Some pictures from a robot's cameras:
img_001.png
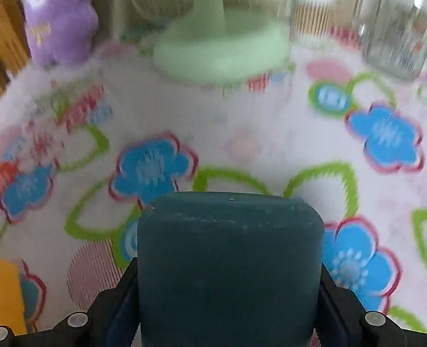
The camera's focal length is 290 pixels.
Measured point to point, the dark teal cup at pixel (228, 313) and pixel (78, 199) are 19.8 cm apart.
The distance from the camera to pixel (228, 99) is 28.1 cm.
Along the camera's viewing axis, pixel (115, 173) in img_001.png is 24.1 cm out.
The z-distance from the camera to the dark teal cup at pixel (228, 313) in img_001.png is 7.6 cm.
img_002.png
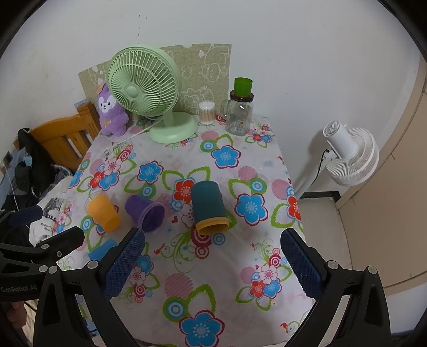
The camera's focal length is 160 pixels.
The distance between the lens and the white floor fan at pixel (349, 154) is 48.6 cm.
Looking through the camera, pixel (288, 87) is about 49.8 cm away.
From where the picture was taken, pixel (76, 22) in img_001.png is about 32.6 cm away.
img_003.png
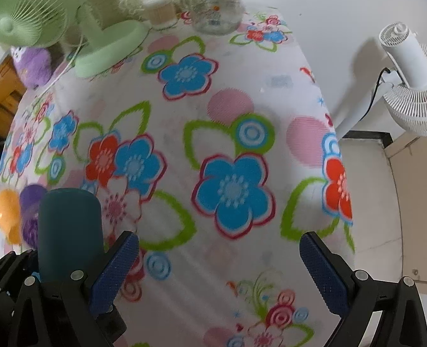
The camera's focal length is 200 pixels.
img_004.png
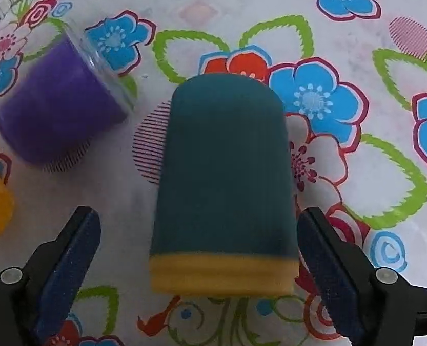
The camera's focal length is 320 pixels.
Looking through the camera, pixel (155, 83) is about 22.2 cm away.
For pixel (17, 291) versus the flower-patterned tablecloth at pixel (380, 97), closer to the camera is pixel (17, 291).
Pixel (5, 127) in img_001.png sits 31.2 cm from the camera.
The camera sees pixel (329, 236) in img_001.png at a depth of 18.8 cm.
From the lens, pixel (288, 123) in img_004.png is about 19.9 cm away.
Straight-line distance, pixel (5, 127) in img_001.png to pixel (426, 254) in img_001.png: 48.5 cm.
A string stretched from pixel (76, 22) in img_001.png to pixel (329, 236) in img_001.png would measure 39.9 cm.
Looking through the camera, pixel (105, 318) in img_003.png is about 7.2 cm away.
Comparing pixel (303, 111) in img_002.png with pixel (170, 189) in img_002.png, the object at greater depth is pixel (303, 111) in img_002.png.
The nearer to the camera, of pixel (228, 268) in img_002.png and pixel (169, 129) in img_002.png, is pixel (228, 268) in img_002.png.
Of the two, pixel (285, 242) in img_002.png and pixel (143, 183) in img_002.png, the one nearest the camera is pixel (285, 242) in img_002.png.
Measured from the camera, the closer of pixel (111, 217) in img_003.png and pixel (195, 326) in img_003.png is pixel (195, 326) in img_003.png.
